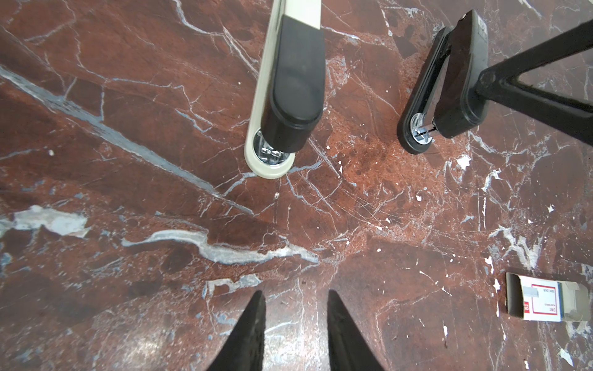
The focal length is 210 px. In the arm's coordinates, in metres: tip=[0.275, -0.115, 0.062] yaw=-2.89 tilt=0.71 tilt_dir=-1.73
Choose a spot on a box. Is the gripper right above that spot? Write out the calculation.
Box: pixel (540, 299)
Going straight down, the gripper lands at: (267, 276)
Gap right in the image ≈ 0.289 m
Gap up in the image ≈ -0.042 m
Image right, in the arm's axes = (cos(yaw), sin(yaw)) = (cos(-2.89), sin(-2.89)) = (-0.969, -0.249)
Image up, in the arm's axes = (-sin(yaw), cos(yaw)) = (0.249, -0.969)
Move = gap right × image right + gap up × image up = 0.289 × (-0.969, -0.249) + (-0.042) × (0.249, -0.969) = (-0.290, -0.031) m
New position = tip + move = (0.275, -0.115) + (-0.290, -0.031) = (-0.015, -0.146) m
Distance to move = √((-0.290)² + (-0.031)²) = 0.292 m
Lined up (within 0.02 m)? 0.292 ≥ 0.02, so no
